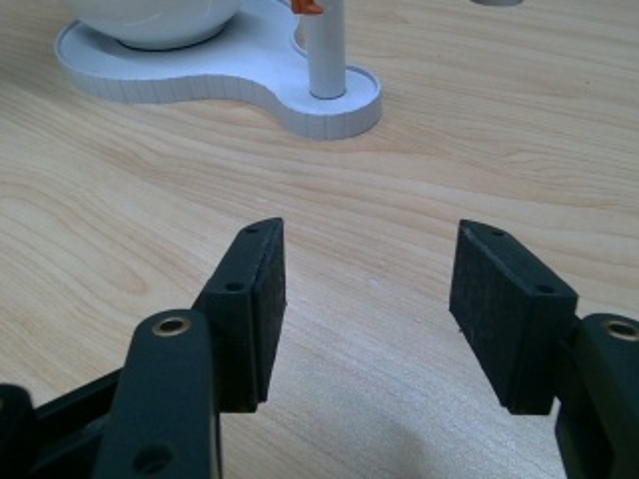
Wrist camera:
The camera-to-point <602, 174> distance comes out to eight inches.
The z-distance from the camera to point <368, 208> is eight inches.
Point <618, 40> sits twelve inches from the camera.
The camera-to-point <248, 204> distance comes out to eight inches.
